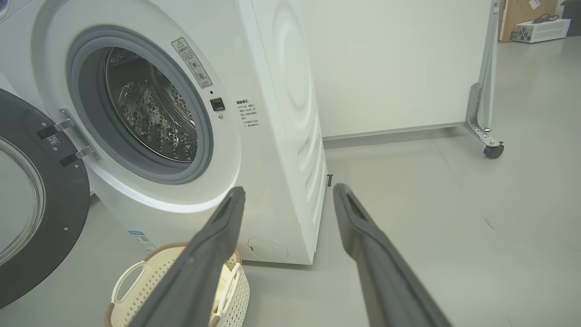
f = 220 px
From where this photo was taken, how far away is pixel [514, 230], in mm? 549 millimeters
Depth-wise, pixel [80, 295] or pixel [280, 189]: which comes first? Pixel [280, 189]
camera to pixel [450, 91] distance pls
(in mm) 867 millimeters
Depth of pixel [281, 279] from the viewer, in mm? 591 millimeters
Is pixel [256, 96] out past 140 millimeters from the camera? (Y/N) Y
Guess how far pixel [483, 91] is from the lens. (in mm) 853 millimeters
